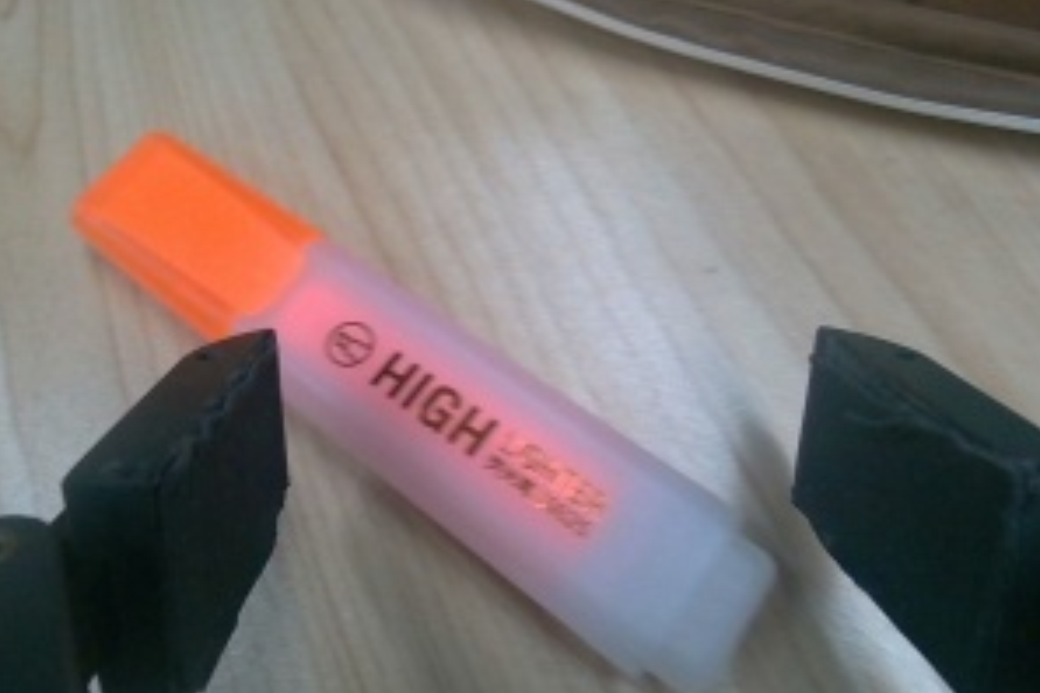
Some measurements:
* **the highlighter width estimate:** 2.4 centimeters
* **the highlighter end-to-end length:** 12.0 centimeters
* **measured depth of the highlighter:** 9.9 centimeters
